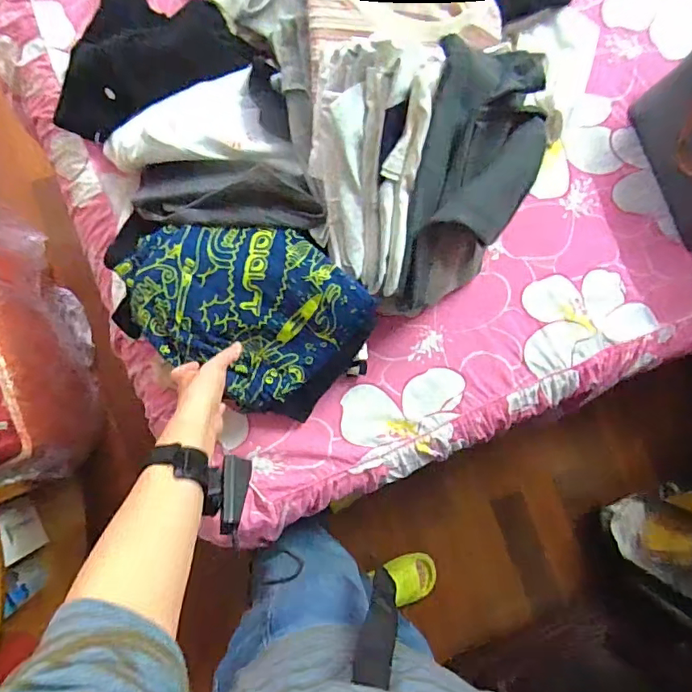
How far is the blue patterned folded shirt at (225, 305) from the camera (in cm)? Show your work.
Edge pixels: (140, 237), (323, 394)
Physical span: about 30.5 cm
Span in pixels = sqrt((323 - 140)^2 + (394 - 237)^2) = 241 px
Focal length: about 510 px
Depth = focal length * physical span / span in pixels = 510 * 30.5 / 241 = 64.5 cm
